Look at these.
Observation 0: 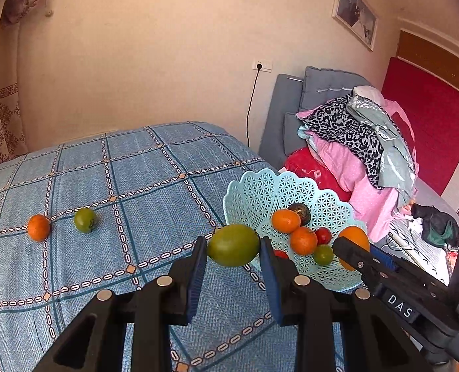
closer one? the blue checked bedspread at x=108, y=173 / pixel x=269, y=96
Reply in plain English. In the comparison between the blue checked bedspread at x=108, y=173 and pixel x=269, y=96, the closer to the camera is the blue checked bedspread at x=108, y=173.
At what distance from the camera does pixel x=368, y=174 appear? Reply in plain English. The distance between the lens and pixel x=368, y=174 is 980 mm.
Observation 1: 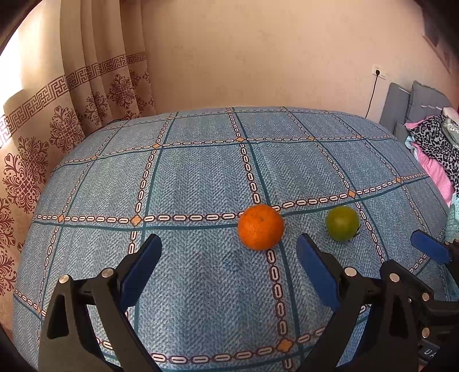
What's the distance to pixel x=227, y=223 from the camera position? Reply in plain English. Looking through the camera, pixel x=227, y=223 is about 168 mm away.
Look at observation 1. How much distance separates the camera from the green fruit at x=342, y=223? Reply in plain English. Relative to the camera, the green fruit at x=342, y=223 sits at a depth of 136 mm.
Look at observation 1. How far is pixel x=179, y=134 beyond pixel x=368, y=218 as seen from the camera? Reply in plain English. The distance from the camera to pixel x=179, y=134 minus the distance to pixel x=368, y=218 comes out to 118 mm.
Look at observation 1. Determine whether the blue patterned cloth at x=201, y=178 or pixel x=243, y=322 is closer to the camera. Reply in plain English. Between the blue patterned cloth at x=201, y=178 and pixel x=243, y=322, the one closer to the camera is pixel x=243, y=322.
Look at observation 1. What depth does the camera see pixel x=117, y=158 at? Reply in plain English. Pixel x=117, y=158 lies at roughly 235 mm from the camera.
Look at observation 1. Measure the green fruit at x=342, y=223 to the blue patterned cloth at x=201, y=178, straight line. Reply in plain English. The segment joining the green fruit at x=342, y=223 and the blue patterned cloth at x=201, y=178 has a length of 162 mm.
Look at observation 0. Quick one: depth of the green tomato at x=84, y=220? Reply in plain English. Judging by eye, the green tomato at x=84, y=220 is 221 mm from the camera.
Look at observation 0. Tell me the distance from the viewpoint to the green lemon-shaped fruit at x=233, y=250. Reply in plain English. The camera sees the green lemon-shaped fruit at x=233, y=250 at a depth of 111 mm.
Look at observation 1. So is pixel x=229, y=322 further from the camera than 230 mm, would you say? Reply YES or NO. NO
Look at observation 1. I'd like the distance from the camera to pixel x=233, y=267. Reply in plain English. Pixel x=233, y=267 appears at a camera distance of 139 mm.
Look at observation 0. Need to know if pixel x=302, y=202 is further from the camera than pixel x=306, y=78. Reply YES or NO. NO
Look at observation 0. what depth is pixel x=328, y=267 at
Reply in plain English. The camera depth at pixel x=328, y=267 is 242 mm.
